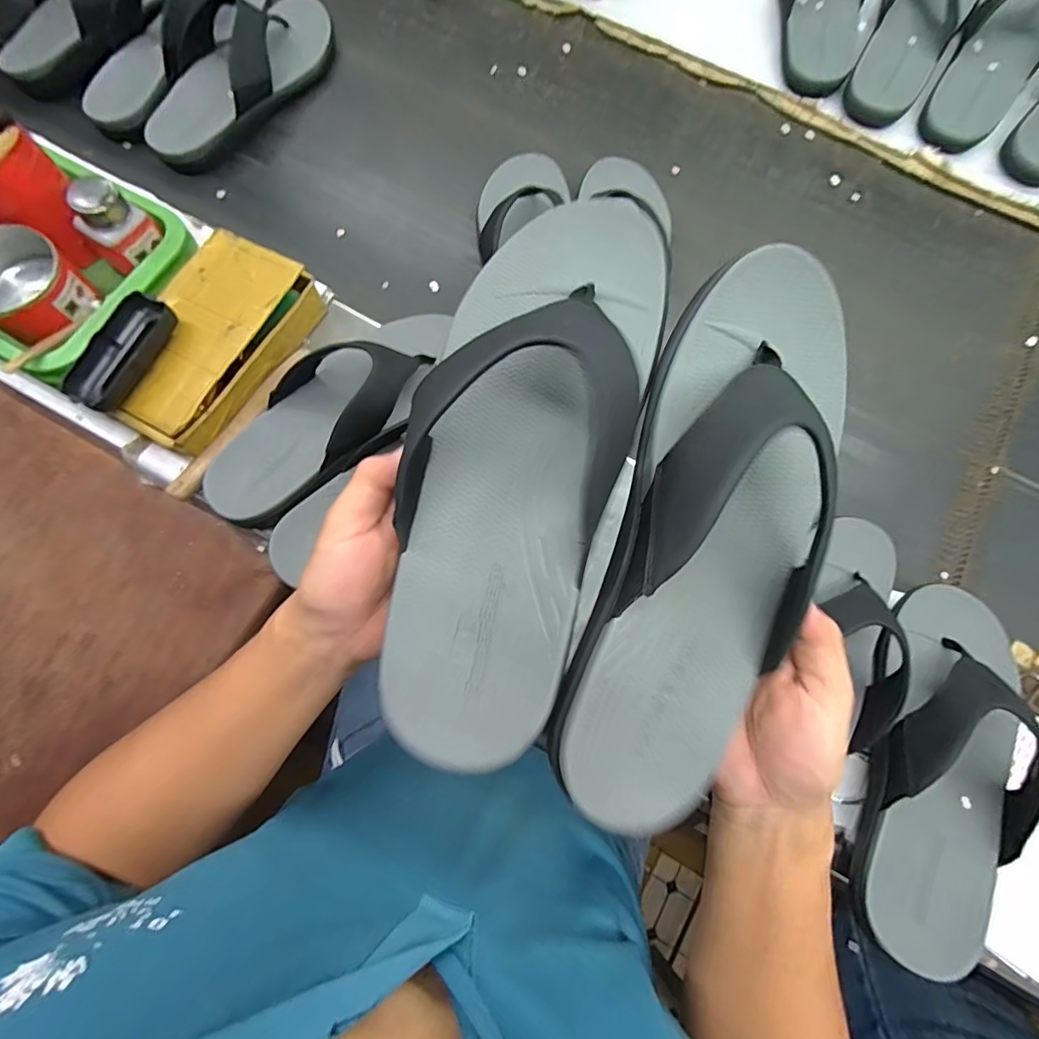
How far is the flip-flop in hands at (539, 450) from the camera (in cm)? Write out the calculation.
Edges: (587, 200), (422, 762)
Actual size ≈ 26.3 cm
Size in pixels = √((587 − 422)² + (762 − 200)²) = 586 px
Focal length ≈ 500 px
Distance from the camera = focal length × actual size ÷ size in pixels = 500 × 26.3 ÷ 586 = 22.4 cm
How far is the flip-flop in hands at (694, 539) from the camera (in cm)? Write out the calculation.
Edges: (799, 247), (623, 834)
Actual size ≈ 27.1 cm
Size in pixels = √((799 − 623)² + (834 − 247)²) = 613 px
Distance from the camera = focal length × actual size ÷ size in pixels = 500 × 27.1 ÷ 613 = 22.1 cm
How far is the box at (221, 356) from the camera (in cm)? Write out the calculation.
Edges: (285, 257), (131, 427)
Actual size ≈ 21.6 cm
Size in pixels = √((285 − 131)² + (427 − 257)²) = 229 px
Distance from the camera = focal length × actual size ÷ size in pixels = 500 × 21.6 ÷ 229 = 47.2 cm
